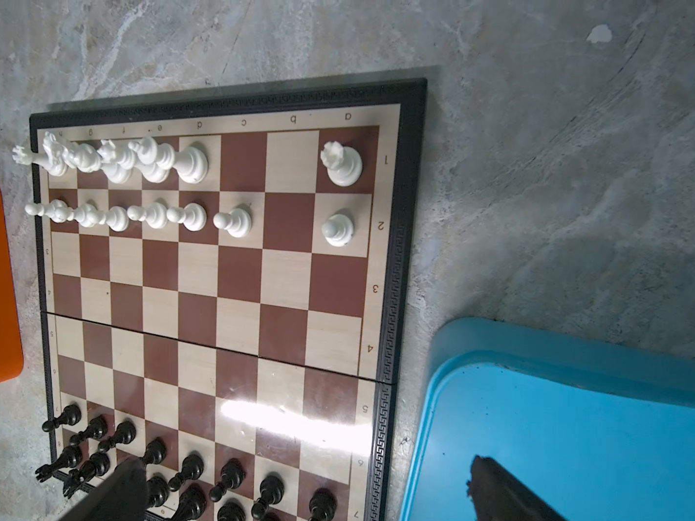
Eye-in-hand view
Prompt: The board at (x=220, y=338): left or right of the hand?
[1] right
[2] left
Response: 2

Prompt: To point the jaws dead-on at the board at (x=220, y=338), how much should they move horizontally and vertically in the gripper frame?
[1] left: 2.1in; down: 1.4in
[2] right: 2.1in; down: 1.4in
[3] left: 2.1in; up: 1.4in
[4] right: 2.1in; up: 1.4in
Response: 1

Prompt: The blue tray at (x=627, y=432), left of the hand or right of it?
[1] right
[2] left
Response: 1

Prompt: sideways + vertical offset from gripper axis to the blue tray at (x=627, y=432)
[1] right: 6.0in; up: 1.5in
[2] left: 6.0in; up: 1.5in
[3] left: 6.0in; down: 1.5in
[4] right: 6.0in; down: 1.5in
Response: 4

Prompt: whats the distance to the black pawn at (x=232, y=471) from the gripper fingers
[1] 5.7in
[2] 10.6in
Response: 1

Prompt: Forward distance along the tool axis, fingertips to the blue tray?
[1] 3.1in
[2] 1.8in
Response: 2

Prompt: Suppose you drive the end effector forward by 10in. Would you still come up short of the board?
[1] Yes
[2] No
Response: 2

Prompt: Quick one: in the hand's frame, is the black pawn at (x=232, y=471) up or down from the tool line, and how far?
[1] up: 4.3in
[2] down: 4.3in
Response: 2

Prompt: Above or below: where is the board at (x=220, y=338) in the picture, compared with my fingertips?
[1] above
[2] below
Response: 1

